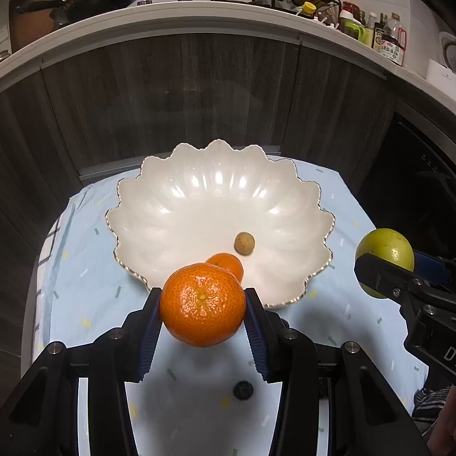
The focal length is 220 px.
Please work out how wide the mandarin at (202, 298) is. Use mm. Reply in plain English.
About 42 mm across.
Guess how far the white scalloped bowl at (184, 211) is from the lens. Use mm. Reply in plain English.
The white scalloped bowl at (184, 211) sits about 327 mm away.
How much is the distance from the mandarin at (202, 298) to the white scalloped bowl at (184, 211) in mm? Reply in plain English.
Looks like 242 mm.
